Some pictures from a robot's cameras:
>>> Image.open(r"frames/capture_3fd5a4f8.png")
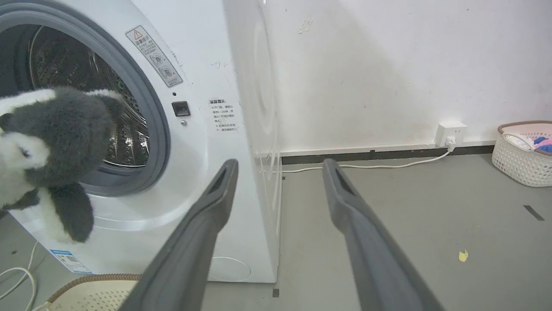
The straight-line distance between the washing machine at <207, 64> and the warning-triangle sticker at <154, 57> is eight centimetres.
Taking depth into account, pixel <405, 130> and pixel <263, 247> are seventy-three centimetres apart.
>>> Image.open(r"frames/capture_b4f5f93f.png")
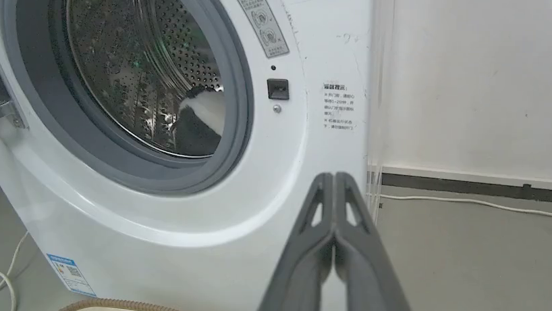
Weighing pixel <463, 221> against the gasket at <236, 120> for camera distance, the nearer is the gasket at <236, 120>.
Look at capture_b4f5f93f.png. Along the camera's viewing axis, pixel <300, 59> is thirty-one centimetres out.
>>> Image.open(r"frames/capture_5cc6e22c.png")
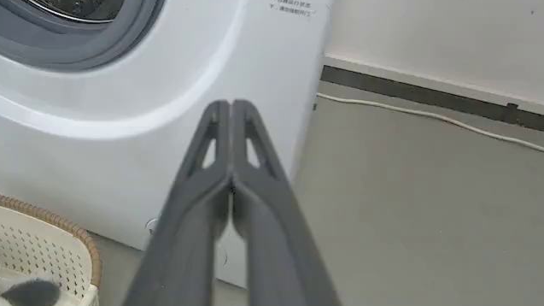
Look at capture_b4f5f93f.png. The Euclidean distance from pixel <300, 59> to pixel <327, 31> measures four centimetres.
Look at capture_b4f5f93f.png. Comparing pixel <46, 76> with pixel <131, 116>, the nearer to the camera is pixel <46, 76>.
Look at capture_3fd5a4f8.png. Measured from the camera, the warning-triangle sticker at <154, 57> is twenty-seven centimetres away.
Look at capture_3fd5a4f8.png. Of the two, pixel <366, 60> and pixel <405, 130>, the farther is pixel <405, 130>.
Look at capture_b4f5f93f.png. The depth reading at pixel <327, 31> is twenty-eight centimetres.
